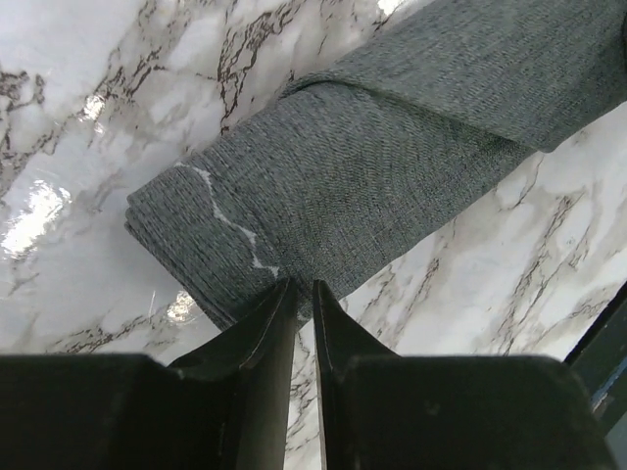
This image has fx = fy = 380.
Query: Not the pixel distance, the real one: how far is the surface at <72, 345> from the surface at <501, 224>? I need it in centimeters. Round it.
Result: 21
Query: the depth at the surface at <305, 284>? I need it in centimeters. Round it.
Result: 15
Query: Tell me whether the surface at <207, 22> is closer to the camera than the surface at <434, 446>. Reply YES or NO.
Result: NO.
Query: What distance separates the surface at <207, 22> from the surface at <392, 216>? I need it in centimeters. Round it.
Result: 9
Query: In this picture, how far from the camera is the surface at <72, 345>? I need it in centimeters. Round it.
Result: 14
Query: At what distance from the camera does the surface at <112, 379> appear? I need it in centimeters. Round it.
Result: 3
